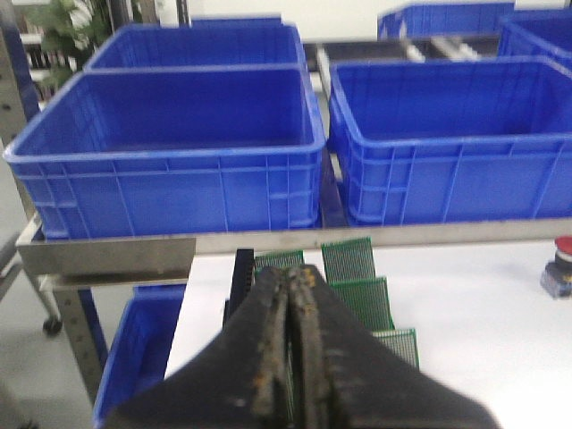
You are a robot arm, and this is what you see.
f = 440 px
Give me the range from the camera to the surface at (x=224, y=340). I'd say 8.2 cm.
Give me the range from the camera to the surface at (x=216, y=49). I'd say 109.1 cm.
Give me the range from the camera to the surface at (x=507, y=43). I'd say 106.6 cm.
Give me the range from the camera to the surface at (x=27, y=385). I'd say 133.9 cm.
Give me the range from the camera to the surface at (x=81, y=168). I'd say 57.7 cm.
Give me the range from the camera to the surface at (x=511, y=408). I'd say 43.0 cm.
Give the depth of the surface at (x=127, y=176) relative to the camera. Depth: 59.1 cm.
